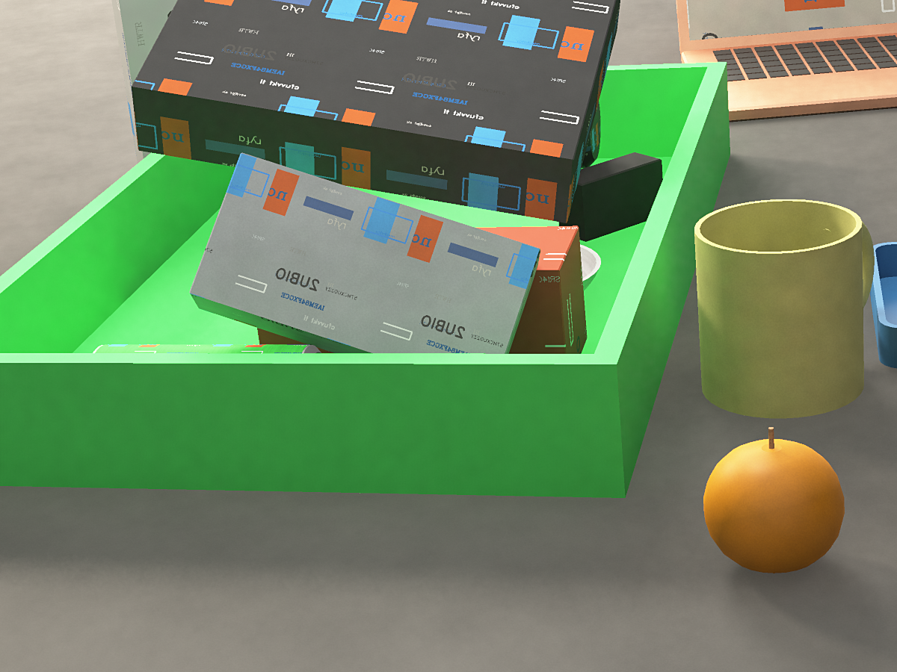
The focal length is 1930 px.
Ranking the block @ (x=614, y=195) and the box @ (x=358, y=269) by distance from the camera, which comes out farther? block
From the camera, how far is the mug @ (x=782, y=306) in cm? 104.3
In terms of depth, which comes first from the camera: pixel (x=289, y=651) or pixel (x=361, y=181)? pixel (x=289, y=651)
What depth does the camera see pixel (x=556, y=476) at in cm? 100.0
Find which of pixel (x=246, y=486) and pixel (x=454, y=163) lies farther from the camera. pixel (x=454, y=163)
Find the distance between the mug @ (x=782, y=306) and the block @ (x=614, y=195). (Unit: cm) 33.9
